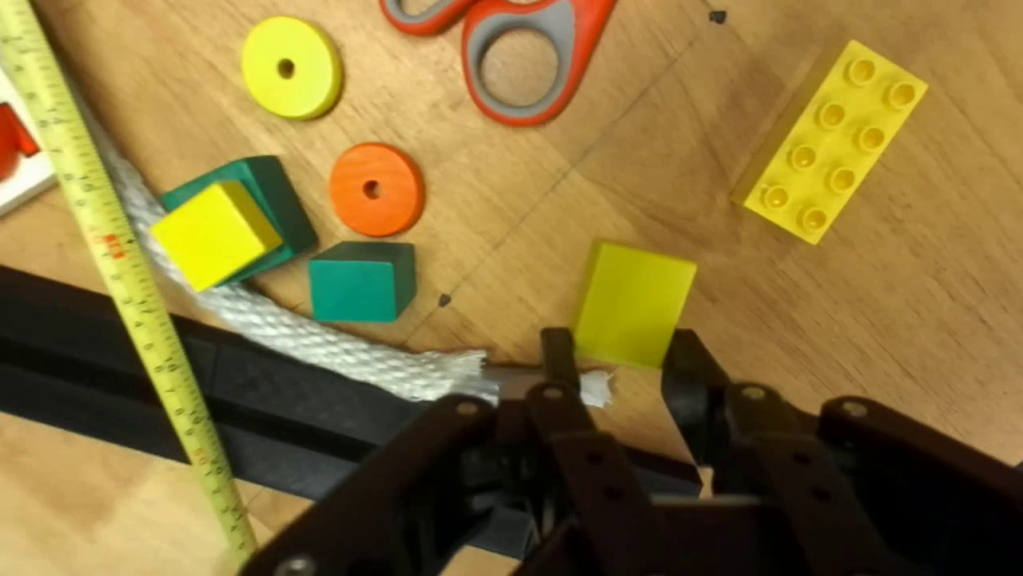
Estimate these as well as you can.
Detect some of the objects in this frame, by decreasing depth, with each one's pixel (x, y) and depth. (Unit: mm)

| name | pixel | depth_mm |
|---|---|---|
| white rope | [431, 375] | 248 |
| orange wooden disc | [376, 190] | 241 |
| white and red object | [25, 170] | 239 |
| yellow wooden disc | [291, 68] | 229 |
| green block | [264, 178] | 225 |
| green block | [372, 282] | 219 |
| yellow measuring tape | [31, 64] | 213 |
| yellow lego brick | [221, 230] | 205 |
| yellow lego brick | [842, 118] | 202 |
| yellow lego brick | [633, 300] | 165 |

